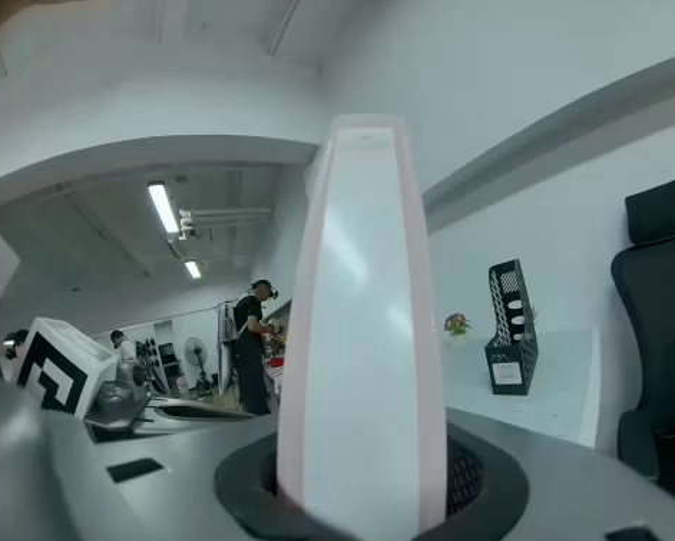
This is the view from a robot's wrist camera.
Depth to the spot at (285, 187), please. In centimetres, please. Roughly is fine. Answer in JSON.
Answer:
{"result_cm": 278}
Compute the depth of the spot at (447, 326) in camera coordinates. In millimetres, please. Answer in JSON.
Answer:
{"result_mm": 855}
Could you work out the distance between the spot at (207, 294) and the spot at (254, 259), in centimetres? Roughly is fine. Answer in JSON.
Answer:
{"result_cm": 133}
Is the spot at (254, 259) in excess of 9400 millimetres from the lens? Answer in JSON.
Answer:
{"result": false}
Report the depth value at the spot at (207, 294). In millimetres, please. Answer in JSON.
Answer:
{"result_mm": 4608}
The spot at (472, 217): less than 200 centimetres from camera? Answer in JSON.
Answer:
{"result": true}
